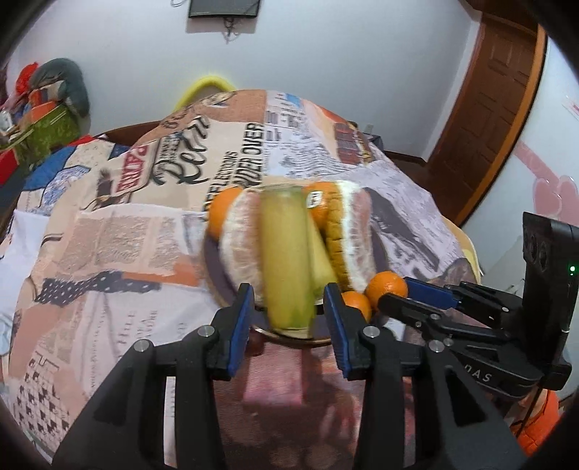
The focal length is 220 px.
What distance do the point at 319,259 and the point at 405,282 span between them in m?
0.082

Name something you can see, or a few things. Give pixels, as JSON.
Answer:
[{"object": "wooden door", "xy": [482, 109]}]

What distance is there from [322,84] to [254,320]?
5.205ft

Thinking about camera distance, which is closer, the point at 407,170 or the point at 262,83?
the point at 262,83

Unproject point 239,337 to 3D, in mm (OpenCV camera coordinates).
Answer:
(-20, 41, 79)

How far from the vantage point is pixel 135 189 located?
242 mm

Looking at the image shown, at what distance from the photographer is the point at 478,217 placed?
0.991 metres

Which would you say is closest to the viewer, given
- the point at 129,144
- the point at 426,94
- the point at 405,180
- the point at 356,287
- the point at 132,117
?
the point at 356,287

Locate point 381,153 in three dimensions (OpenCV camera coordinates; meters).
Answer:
(0.247, -0.216, 0.538)

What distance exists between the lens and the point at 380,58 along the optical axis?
1.160 m

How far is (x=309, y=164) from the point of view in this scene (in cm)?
38.2

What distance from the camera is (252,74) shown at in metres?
1.122

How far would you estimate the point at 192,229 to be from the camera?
220 mm

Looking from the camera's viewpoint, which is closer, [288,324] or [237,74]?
[288,324]

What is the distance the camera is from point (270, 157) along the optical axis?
399 mm

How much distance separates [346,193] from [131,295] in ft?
0.707

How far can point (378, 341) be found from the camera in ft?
0.227

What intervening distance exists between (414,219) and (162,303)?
36.8cm
